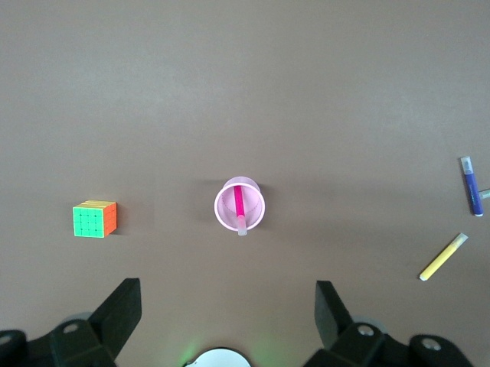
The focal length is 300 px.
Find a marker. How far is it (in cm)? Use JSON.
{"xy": [462, 237], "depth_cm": 62.9}
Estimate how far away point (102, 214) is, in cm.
57.9
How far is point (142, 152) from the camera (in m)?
0.61
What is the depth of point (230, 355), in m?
0.68
